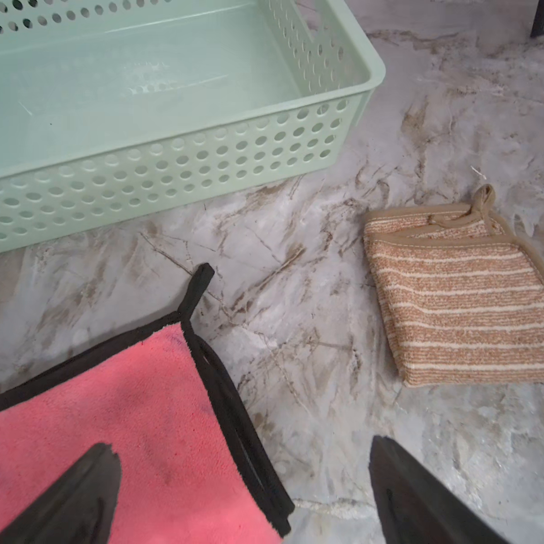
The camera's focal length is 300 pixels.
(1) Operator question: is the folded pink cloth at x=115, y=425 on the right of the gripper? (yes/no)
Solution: No
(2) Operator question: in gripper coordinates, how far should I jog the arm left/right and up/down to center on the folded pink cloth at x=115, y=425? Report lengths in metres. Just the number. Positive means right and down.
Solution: (-0.079, 0.069)
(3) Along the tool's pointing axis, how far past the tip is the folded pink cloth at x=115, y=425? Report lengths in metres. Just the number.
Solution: 0.064
